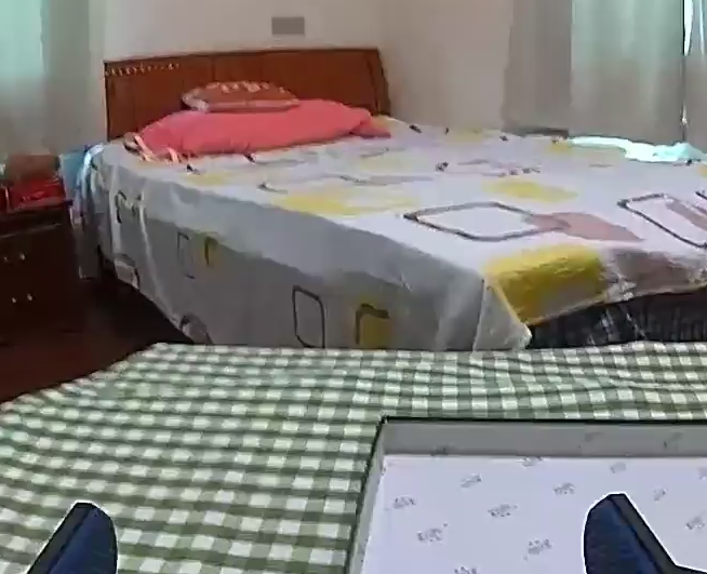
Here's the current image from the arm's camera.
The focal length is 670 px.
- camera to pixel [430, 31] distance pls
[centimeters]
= 286.6
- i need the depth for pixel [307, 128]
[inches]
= 95.1
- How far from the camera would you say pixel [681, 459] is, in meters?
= 0.504
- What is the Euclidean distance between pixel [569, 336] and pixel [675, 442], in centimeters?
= 39.9
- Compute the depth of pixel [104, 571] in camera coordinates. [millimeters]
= 104
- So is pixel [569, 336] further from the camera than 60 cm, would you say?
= yes
